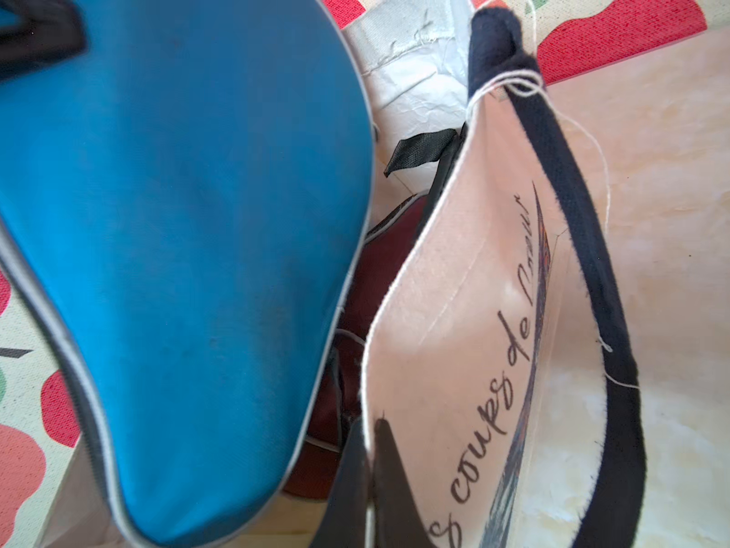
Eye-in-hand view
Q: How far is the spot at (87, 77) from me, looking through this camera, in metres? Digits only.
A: 0.090
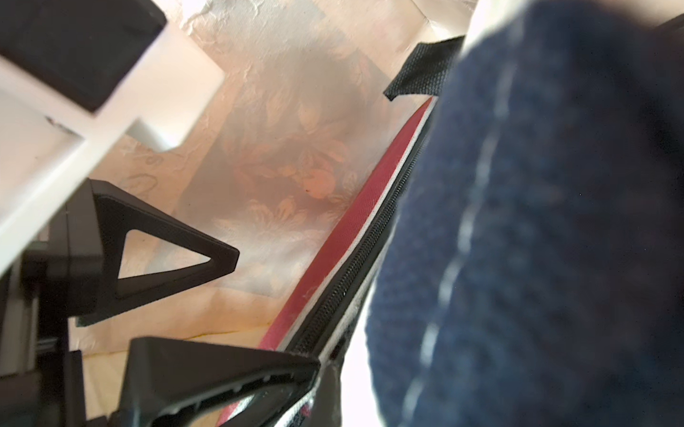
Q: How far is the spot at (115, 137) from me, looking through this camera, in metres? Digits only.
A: 0.079
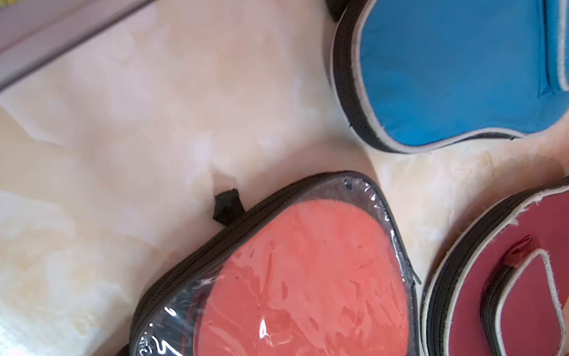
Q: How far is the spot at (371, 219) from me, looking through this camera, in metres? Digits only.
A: 0.204
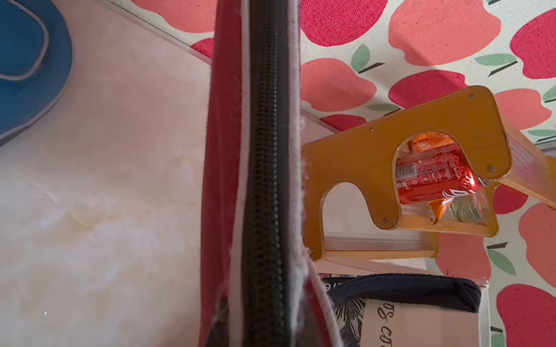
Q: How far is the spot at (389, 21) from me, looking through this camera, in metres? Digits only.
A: 0.460
